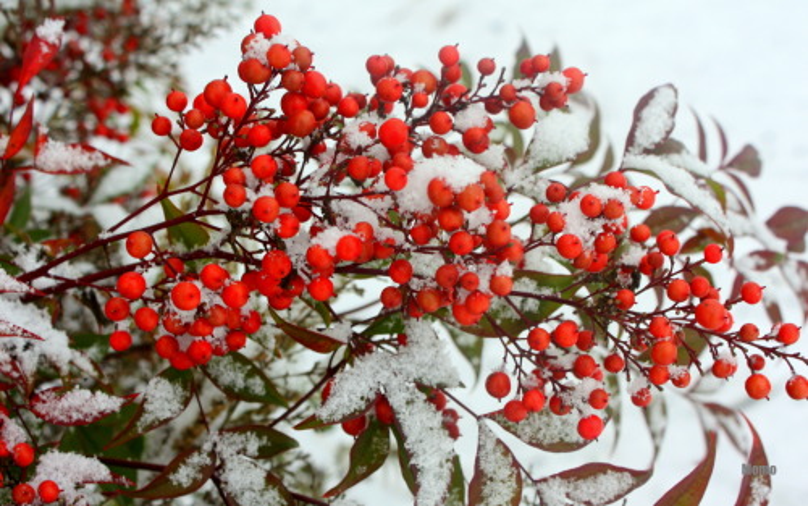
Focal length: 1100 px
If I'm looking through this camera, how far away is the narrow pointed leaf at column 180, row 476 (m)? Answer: 0.325 m.
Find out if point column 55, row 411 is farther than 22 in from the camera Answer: No.
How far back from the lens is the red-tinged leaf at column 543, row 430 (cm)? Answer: 33.6 cm.
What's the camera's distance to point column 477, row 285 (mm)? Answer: 291 mm.
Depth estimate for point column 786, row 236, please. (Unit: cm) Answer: 43.9 cm.
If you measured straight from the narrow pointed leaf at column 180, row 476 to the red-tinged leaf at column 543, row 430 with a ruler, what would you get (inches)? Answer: 4.3 in.
